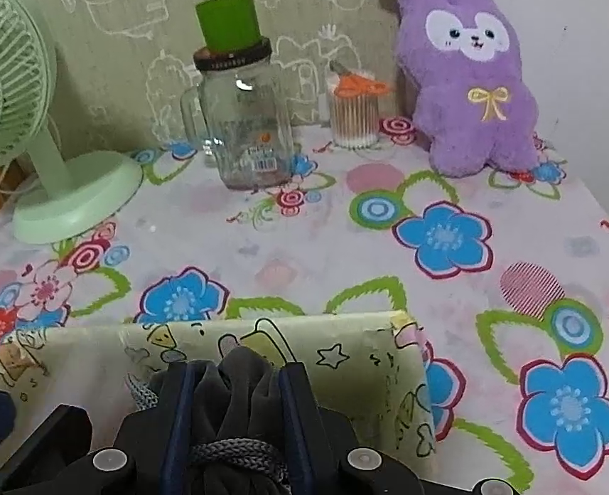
Q: Give the depth of the surface at [568, 323] relative to the camera.
A: 56.1 centimetres B: 12.9 centimetres C: 26.9 centimetres D: 117.2 centimetres
A: C
Q: What's the camera depth reading for the surface at [253, 151]?
A: 75.9 centimetres B: 40.1 centimetres
A: B
Q: Which is the more distant of the surface at [475, 208] and the surface at [3, 183]?
A: the surface at [3, 183] B: the surface at [475, 208]
A: A
Q: how far is the surface at [3, 183] from the surface at [323, 178] in real life
A: 47.1 centimetres B: 93.4 centimetres
A: A
Q: Camera-wise, the surface at [467, 474] or the surface at [323, 178], which is closer?
A: the surface at [323, 178] B: the surface at [467, 474]
A: B
